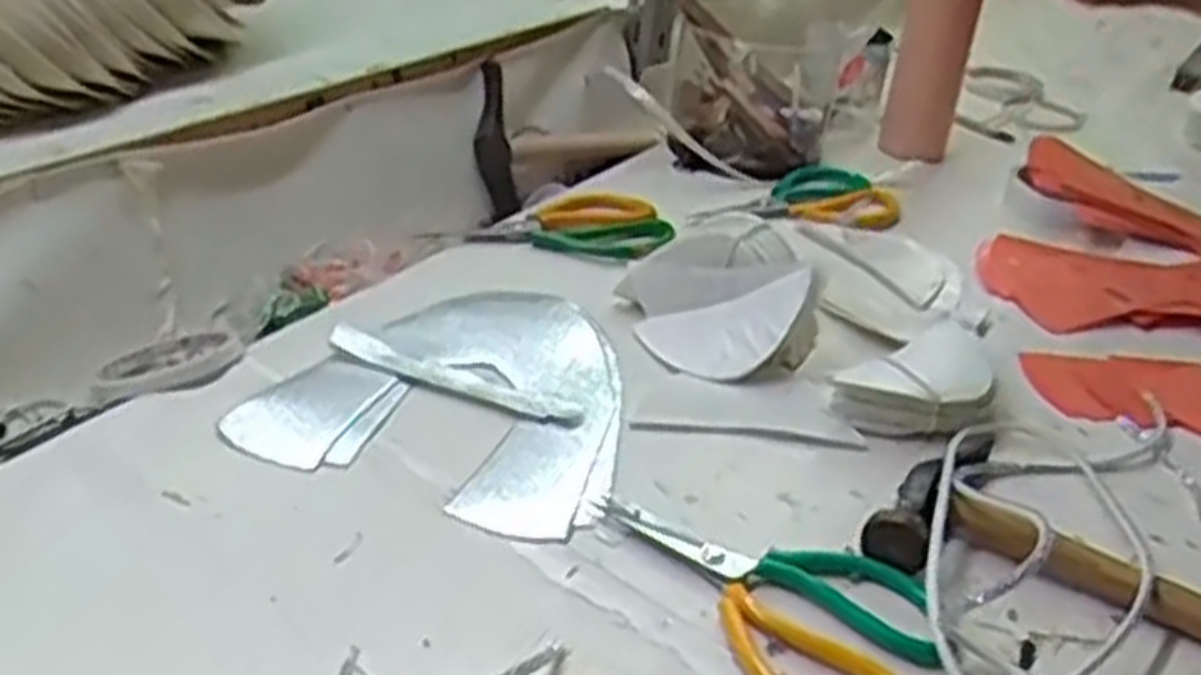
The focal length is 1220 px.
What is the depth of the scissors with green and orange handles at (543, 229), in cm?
90.6
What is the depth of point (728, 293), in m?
0.759
